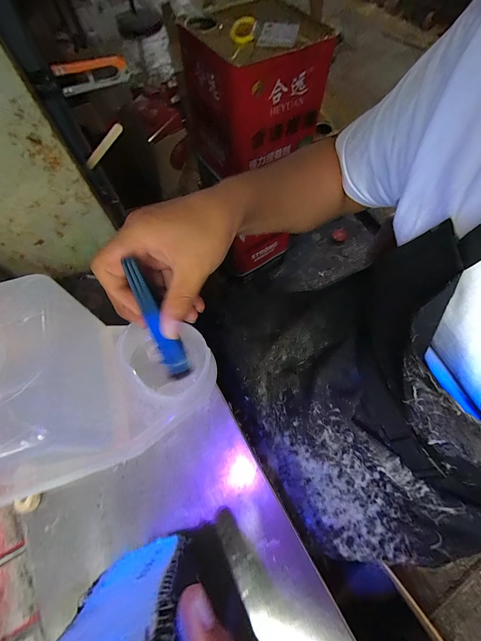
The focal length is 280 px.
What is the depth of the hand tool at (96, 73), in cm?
26.6
